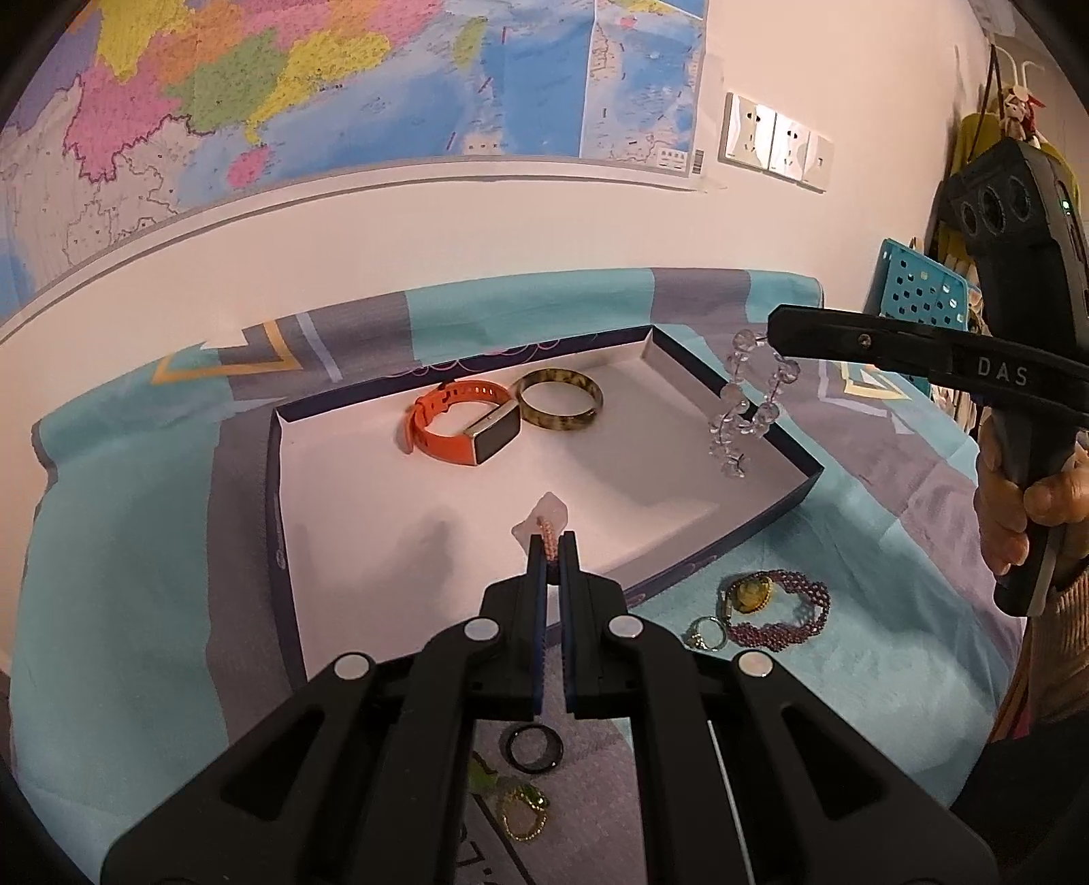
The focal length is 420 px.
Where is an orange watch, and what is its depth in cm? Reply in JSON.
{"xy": [501, 425], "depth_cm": 24.4}
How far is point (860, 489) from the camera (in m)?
0.252
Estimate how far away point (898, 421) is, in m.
0.326
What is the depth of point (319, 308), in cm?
29.5
